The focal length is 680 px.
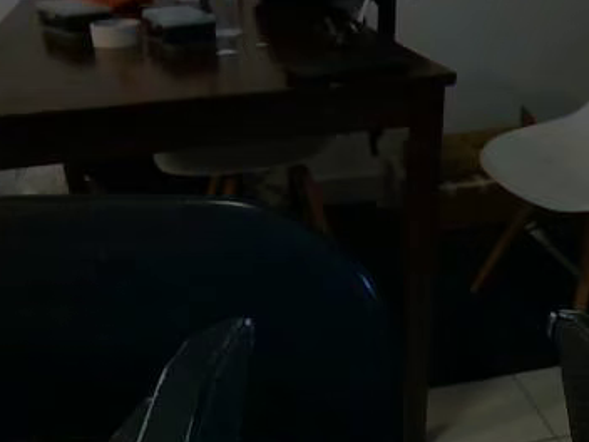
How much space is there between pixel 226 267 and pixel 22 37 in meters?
0.87

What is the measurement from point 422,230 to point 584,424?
0.89m

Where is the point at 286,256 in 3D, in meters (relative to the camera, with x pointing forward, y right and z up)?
(0.471, -0.004, -0.024)

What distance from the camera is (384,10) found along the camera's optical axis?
128.9 cm

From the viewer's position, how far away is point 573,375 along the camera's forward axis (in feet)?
0.32

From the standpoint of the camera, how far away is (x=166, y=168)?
118.2cm

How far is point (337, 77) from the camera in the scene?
2.884 feet

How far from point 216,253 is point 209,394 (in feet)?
1.30

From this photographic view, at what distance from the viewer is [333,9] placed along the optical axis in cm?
130.1

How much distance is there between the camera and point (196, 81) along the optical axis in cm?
90.3

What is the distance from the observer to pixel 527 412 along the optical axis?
1208 mm

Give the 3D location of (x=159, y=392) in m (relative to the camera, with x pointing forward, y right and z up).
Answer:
(0.086, -0.017, -0.021)

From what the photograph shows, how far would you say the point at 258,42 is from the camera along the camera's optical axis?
107.9 centimetres

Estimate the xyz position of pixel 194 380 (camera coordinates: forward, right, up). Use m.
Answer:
(0.088, -0.013, -0.020)

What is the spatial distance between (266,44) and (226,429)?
1.01m

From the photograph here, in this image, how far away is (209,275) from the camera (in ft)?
1.57
